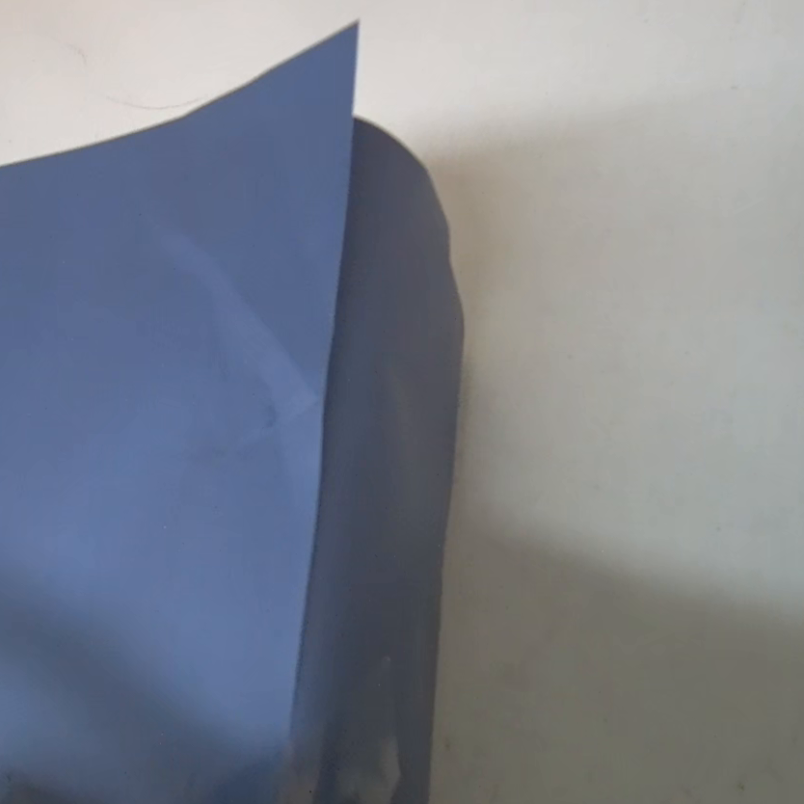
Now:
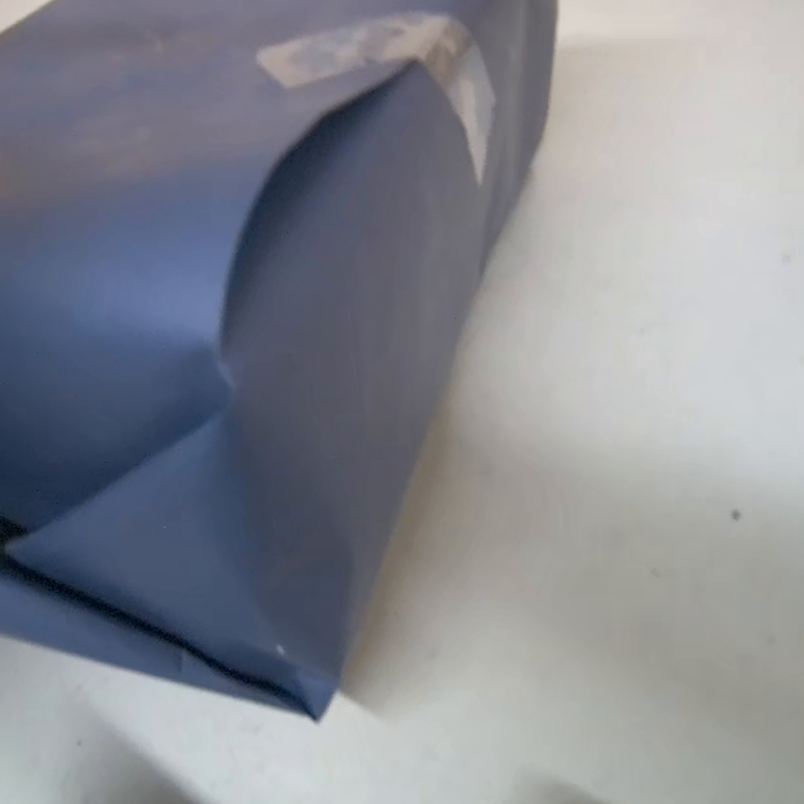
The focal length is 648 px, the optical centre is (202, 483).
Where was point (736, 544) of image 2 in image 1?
out of view
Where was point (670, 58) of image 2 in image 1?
[715, 188]
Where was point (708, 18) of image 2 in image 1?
[760, 95]
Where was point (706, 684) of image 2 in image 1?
out of view
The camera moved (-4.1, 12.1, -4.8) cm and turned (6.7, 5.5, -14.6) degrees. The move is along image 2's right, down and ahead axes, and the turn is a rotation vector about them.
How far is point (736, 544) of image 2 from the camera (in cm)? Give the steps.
Same point in image 1: out of view, so can't triangulate
Estimated depth ≈ 12.6 cm
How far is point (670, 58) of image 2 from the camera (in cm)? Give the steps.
Same point in image 1: (715, 188)
Lens distortion: small, but non-square pixels can throw off triangulation
Estimated depth ≈ 22.2 cm
